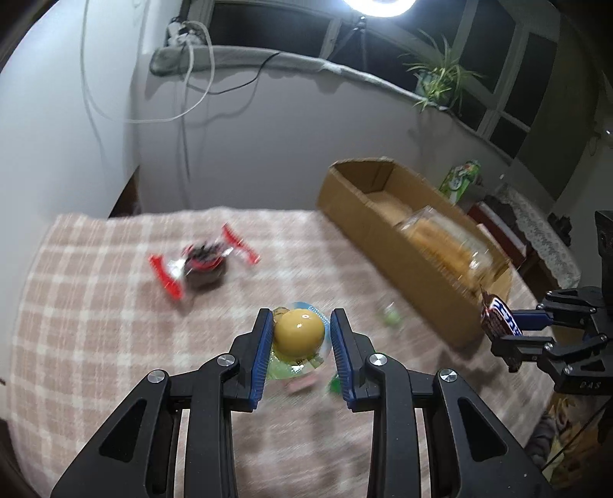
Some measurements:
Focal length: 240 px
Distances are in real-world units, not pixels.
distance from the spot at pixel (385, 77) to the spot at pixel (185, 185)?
0.677 m
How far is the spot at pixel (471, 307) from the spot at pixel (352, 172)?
0.226 m
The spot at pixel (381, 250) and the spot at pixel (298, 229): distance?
0.095 m
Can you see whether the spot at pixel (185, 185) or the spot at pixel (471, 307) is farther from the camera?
the spot at pixel (185, 185)
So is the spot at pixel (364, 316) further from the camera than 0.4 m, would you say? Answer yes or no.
no
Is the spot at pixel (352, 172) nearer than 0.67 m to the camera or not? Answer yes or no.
yes
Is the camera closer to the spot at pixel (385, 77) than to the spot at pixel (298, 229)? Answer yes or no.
no
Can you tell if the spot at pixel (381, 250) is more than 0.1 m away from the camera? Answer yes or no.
yes
